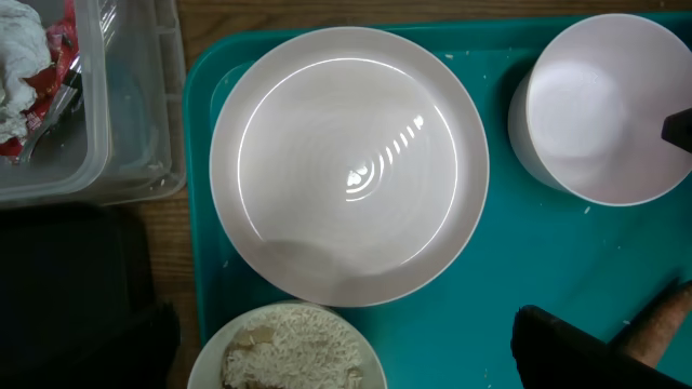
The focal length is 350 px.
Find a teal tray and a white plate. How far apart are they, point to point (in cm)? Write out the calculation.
Teal tray: at (580, 263), depth ≈ 26.4 cm
White plate: at (349, 161), depth ≈ 25.1 cm
Difference in the image plane ≈ 19.1 cm
Depth difference = 26.4 - 25.1 = 1.3 cm
Distance = √(difference in the image plane² + depth difference²) = √(19.1² + 1.3²) = 19.1 cm
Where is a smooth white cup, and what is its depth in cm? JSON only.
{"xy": [607, 84], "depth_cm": 25.4}
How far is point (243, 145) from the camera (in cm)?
24.2
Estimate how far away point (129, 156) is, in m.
0.222
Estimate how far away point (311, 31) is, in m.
0.239
